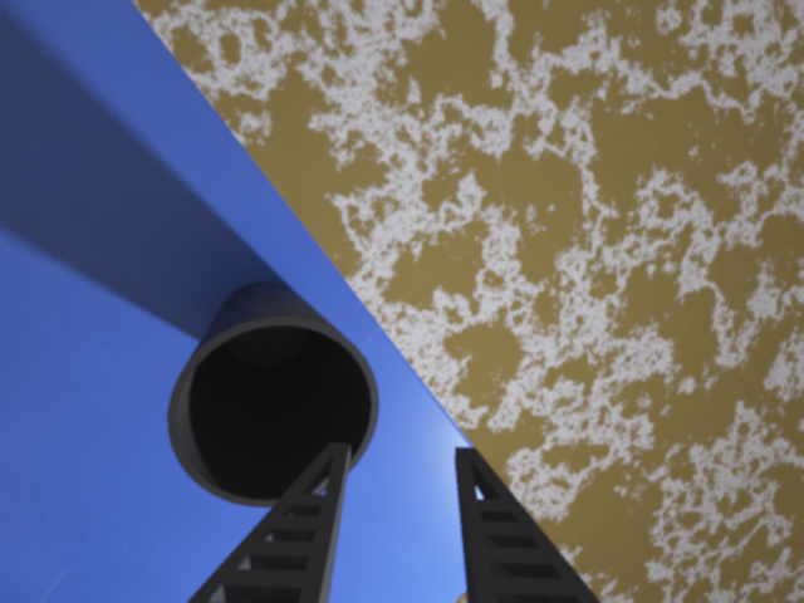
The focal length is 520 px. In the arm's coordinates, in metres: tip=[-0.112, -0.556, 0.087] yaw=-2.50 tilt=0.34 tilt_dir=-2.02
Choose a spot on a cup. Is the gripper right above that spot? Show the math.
Cup: pixel (269, 397)
Going straight down, the gripper lands at: (341, 345)
Gap right in the picture ~ -0.027 m
Gap up in the picture ~ -0.042 m
Picture right, in the arm's axes = (cos(yaw), sin(yaw)) = (cos(-2.50), sin(-2.50)) = (-0.801, -0.598)
Picture up, in the arm's axes = (-sin(yaw), cos(yaw)) = (0.598, -0.801)
Move = gap right * picture right + gap up * picture up = -0.027 * (-0.801, -0.598) + (-0.042) * (0.598, -0.801) = (-0.003, 0.050) m
Goal = tip + move = (-0.112, -0.556) + (-0.003, 0.050) = (-0.115, -0.506) m
Distance to move = sqrt((-0.003)**2 + 0.050**2) = 0.050 m
Lined up (within 0.02 m)? 0.050 >= 0.02, so no
